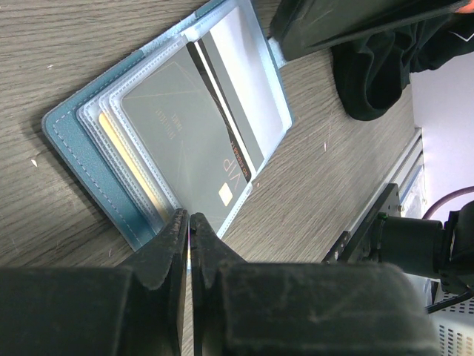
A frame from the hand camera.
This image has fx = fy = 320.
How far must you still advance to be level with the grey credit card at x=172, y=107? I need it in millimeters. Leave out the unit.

35

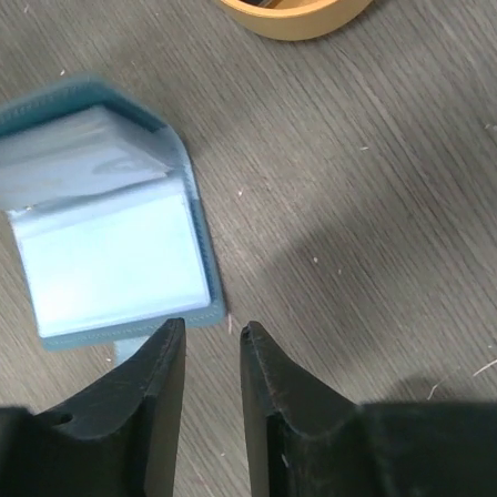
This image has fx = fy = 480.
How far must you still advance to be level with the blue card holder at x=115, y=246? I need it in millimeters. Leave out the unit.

78

